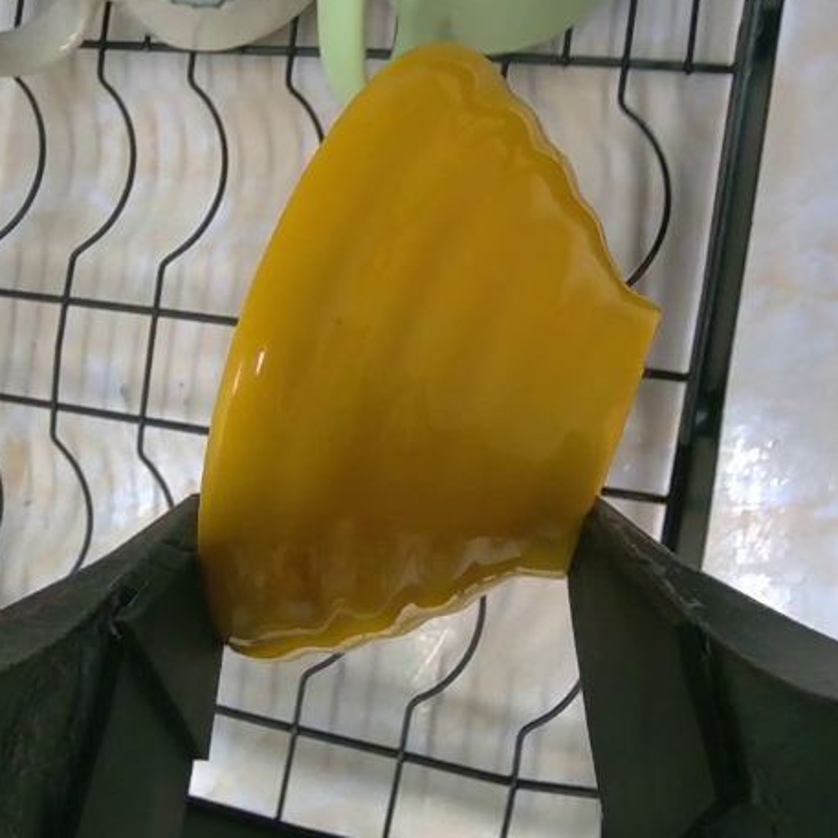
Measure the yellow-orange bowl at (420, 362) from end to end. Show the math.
True size: about 8.5 cm
Edges: (335, 651), (525, 105)
Apparent size = sqrt((525 - 335)^2 + (651 - 105)^2) = 578 px
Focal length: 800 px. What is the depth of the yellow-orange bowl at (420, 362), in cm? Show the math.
Distance from the camera = focal length * true size / apparent size = 800 * 8.5 / 578 = 11.8 cm
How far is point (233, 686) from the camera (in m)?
0.28
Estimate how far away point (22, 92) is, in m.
0.31
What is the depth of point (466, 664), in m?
0.26
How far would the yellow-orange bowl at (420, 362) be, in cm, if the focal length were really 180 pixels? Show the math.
Distance from the camera = focal length * true size / apparent size = 180 * 8.5 / 578 = 2.6 cm
